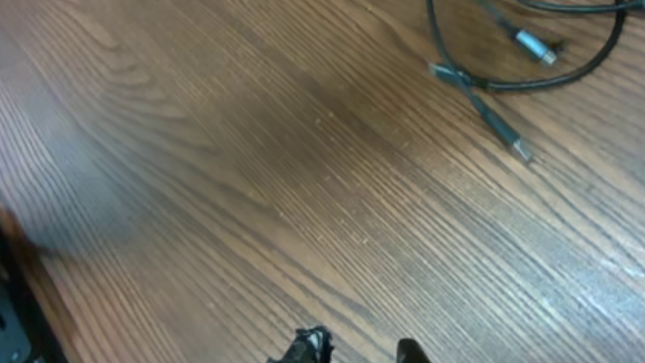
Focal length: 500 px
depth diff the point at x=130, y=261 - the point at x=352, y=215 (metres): 0.077
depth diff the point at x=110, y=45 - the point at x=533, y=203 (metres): 0.219
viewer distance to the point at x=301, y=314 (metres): 0.335
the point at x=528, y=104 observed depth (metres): 0.305
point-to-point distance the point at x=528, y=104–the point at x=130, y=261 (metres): 0.324
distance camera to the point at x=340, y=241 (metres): 0.337
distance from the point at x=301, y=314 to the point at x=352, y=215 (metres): 0.074
